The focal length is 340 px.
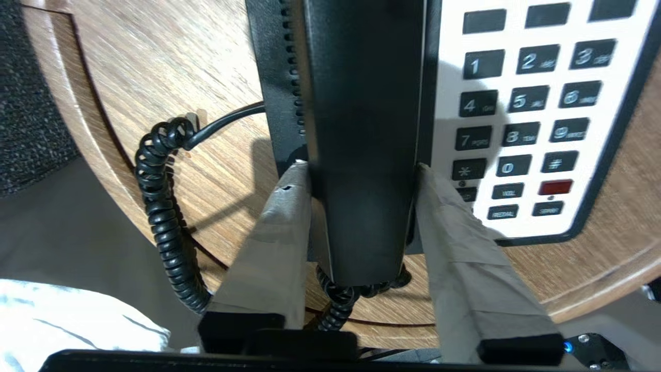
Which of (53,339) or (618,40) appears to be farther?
(53,339)

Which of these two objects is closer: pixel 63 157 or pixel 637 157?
pixel 637 157

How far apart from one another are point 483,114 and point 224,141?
0.138 meters

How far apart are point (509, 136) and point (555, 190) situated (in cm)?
4.0

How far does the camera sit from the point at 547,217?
16.8 cm

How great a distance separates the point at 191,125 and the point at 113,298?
0.229 metres

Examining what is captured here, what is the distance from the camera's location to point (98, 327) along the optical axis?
31.1 centimetres

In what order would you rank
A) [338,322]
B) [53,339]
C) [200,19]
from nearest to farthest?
[200,19] < [338,322] < [53,339]

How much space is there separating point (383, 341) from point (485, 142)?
0.176 m

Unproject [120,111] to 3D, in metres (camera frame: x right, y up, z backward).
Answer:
(-0.125, 0.046, -0.198)

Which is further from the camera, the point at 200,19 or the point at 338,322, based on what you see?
the point at 338,322

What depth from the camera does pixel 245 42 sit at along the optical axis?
169 millimetres

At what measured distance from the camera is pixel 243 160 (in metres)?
0.201

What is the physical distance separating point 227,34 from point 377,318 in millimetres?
215

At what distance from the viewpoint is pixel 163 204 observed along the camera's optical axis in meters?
0.206

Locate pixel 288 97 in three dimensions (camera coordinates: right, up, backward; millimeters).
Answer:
(-18, 39, -142)

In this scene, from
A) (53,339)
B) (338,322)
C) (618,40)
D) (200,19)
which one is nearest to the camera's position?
(618,40)

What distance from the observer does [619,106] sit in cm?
13.8

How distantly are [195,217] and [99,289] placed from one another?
0.192 meters

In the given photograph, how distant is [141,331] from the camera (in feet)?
1.129

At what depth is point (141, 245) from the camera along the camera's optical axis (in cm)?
42.4

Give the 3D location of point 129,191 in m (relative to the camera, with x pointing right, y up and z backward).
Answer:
(-0.134, -0.001, -0.221)

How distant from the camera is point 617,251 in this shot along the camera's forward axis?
0.667ft
